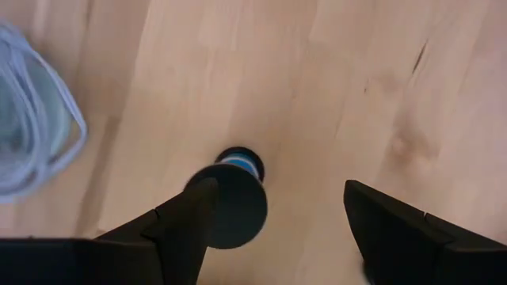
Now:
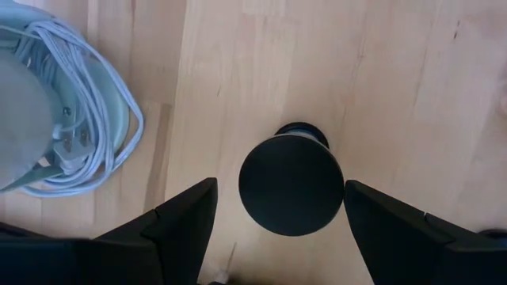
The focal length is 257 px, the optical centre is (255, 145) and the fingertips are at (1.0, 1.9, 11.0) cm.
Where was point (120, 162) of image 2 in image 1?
[54, 172]
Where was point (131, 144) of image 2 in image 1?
[69, 154]
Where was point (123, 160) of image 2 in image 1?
[58, 169]
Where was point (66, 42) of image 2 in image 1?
[7, 45]
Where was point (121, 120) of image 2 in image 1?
[61, 129]
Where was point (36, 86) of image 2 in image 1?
out of view
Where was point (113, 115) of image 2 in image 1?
[53, 123]
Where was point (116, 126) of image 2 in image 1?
[54, 134]
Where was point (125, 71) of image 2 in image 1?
[71, 80]
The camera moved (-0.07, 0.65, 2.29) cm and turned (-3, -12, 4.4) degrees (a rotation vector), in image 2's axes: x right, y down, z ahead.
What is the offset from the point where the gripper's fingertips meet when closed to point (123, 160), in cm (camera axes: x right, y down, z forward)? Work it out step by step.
In image 1: (58, 169)
Lens distortion: small, but the point shifts too little to triangulate reliably
Depth by eye ≈ 23.4 cm
Right of the camera ≈ -12.2 cm
Down from the camera ≈ 1.4 cm
Offset = (right, down, depth) - fingertips = (-12.2, 1.4, 23.4) - (1.0, 1.9, 11.0) = (-13.2, -0.5, 12.4) cm
Is that point where the fingertips would close? no
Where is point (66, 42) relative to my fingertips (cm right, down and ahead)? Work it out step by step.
In image 1: (7, 45)
Lens distortion: small
Without the rotation = (7, 45) rotated by (3, 12, -4.4) degrees = (85, 61)
Disparity in x = 85 - 66 = 19 px
Pixels from centre = 85 - 255 = -170 px
Depth = (focal length * move right - pixels from centre * move ahead) / disparity = (257 * (-0.07) - (-170) * 2.29) / 19 = (-17.99 - (-389.3)) / 19 = 371.31 / 19 = 19.5 cm
Right of the camera ≈ -14.6 cm
Down from the camera ≈ -7.9 cm
Offset = (right, down, depth) - fingertips = (-14.6, -7.9, 19.5) - (1.0, 1.9, 11.0) = (-15.6, -9.8, 8.5) cm
Is that point where the fingertips would close? no
